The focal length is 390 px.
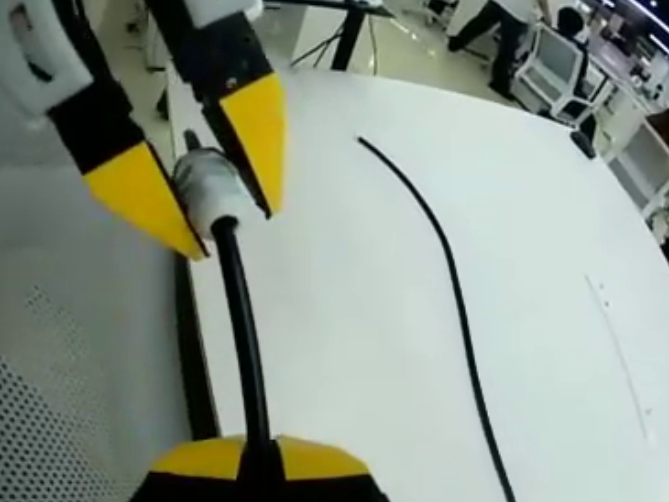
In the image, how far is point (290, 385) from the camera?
0.917 ft

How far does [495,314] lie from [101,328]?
15.24 inches

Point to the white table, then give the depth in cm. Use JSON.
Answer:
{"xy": [376, 284], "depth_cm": 36.6}

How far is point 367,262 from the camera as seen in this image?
378mm

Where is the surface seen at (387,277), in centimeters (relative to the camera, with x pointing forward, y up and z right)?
(37.7, -2.6, 5.2)

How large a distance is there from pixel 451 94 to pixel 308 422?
27.68 inches

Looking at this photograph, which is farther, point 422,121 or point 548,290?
point 422,121

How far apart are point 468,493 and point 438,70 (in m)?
3.313

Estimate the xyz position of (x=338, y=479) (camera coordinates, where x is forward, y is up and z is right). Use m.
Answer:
(0.080, -0.053, 0.003)

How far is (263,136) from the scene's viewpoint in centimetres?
11.2

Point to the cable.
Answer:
(237, 317)

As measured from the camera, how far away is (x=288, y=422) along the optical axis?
262mm

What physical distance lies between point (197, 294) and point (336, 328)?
0.392 feet

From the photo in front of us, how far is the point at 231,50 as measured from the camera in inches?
3.79

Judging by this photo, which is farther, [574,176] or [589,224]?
[574,176]

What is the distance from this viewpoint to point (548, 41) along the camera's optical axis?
218.3 centimetres

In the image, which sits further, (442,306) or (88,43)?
(442,306)

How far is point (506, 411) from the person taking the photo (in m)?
0.334

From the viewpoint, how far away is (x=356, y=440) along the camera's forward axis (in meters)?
0.271

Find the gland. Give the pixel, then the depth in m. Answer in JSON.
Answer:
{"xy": [204, 185], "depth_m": 0.110}
